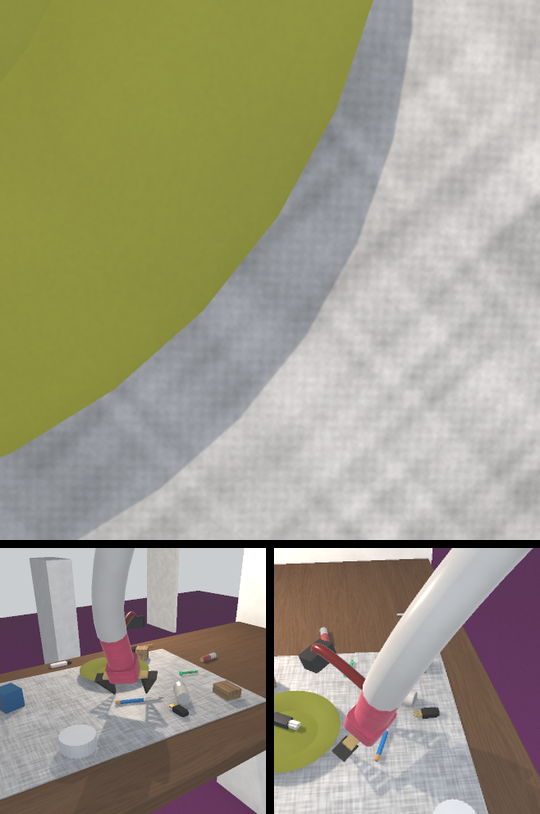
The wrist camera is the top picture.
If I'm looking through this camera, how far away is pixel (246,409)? 122 mm
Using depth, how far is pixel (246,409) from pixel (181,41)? 50 mm
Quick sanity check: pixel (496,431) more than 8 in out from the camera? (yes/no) no
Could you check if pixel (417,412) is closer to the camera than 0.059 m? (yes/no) no
